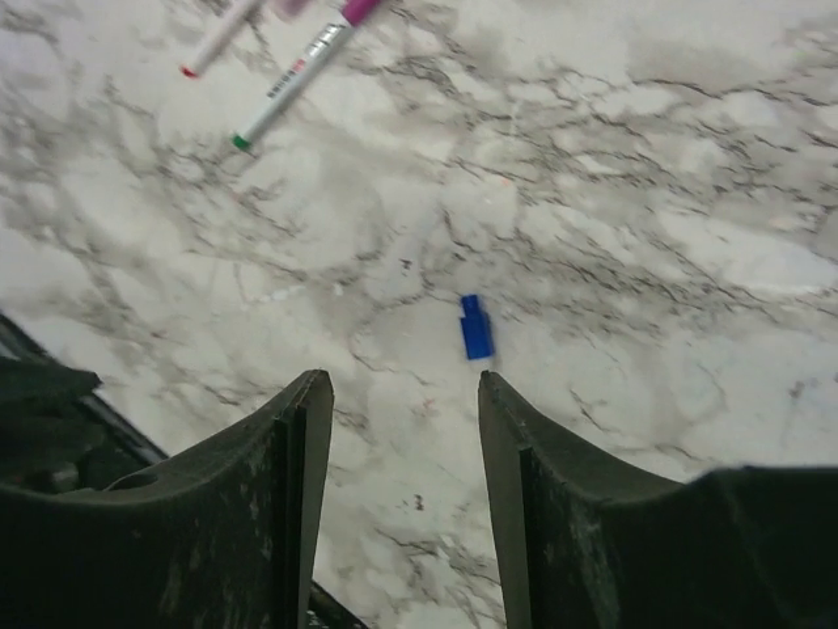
Q: If you reflected this image in a mirror held along its side edge, would the reflection show the magenta-capped pen at 338,32 to the right or left of the small blue pen cap at 475,324?
A: right
Q: Which horizontal direction in the image must a gripper holding the magenta-capped pen at 338,32 go to deliver it to the small blue pen cap at 475,324, left or right?
A: right
Q: Sweeping a ruler's edge bottom-to-top across the picture, which object does it meet first, the magenta-capped pen at 338,32 or the small blue pen cap at 475,324?
A: the small blue pen cap
Q: Cutting away the image from the top down, is the magenta-capped pen at 338,32 gone before the small blue pen cap at 475,324?
A: yes
